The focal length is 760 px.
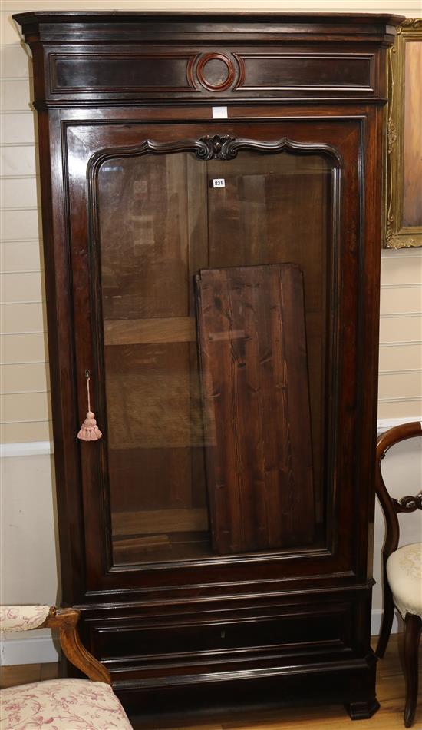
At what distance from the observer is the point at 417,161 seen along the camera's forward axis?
2.34m

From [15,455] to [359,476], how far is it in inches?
41.2

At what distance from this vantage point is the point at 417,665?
2.13 m

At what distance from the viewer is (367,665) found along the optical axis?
214 cm

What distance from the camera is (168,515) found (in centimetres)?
202

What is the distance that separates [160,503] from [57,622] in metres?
0.46

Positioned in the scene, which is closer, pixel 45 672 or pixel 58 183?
pixel 58 183

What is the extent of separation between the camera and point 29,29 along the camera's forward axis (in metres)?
1.73

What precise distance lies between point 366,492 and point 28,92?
1.47m

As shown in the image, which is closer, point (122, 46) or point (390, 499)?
point (122, 46)

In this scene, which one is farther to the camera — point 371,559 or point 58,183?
point 371,559

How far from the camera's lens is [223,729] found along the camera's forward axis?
213 cm

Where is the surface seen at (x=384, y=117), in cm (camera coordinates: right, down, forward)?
(53, -75, 230)

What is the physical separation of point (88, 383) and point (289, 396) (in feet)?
1.71

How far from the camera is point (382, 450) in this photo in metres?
2.30

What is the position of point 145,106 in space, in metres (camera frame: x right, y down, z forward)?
(-0.15, -0.60, 1.78)

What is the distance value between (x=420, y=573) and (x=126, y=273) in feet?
3.89

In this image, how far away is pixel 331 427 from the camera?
201 cm

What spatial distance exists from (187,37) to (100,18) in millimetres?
199

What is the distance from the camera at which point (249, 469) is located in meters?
2.00

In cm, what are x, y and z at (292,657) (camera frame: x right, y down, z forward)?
(23, 81, 211)
